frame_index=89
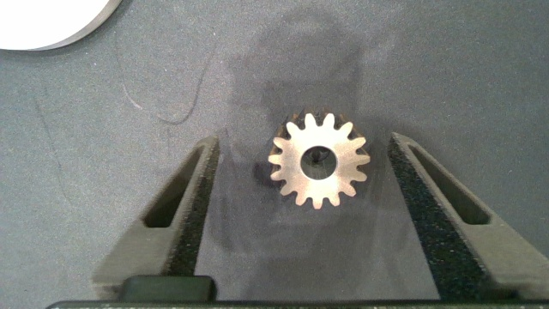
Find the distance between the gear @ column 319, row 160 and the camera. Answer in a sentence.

It's roughly 12.5 cm from the lens.

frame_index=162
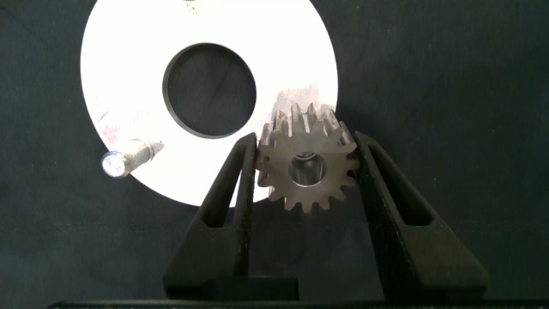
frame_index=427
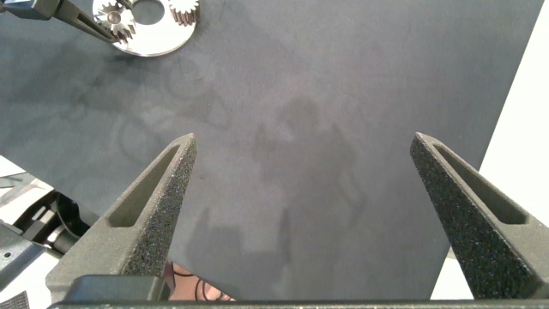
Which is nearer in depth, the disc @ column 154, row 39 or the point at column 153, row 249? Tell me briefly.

The point at column 153, row 249, I think.

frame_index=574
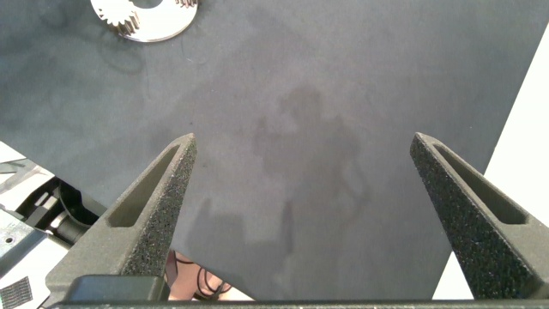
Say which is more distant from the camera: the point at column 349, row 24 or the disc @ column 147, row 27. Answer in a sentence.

The point at column 349, row 24 is further.

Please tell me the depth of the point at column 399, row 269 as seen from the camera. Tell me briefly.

About 38.7 cm from the camera.

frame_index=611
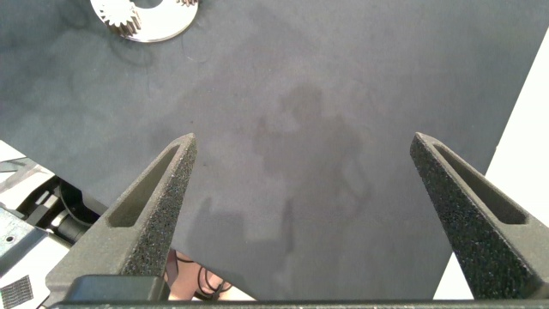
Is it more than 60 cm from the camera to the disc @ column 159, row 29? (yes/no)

No.

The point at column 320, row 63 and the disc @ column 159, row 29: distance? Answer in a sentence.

I'd say 22.8 cm.

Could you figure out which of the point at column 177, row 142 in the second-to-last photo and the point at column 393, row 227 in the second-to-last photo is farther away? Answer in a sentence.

The point at column 393, row 227 in the second-to-last photo is more distant.

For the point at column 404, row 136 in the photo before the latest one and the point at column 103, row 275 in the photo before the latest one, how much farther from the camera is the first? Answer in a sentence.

It's 35.6 cm deeper.

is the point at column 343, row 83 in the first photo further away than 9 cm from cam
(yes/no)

Yes.

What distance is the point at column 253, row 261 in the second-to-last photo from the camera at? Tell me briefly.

Roughly 35.6 cm from the viewpoint.

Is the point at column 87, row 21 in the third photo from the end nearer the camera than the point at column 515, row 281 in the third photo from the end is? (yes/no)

No.

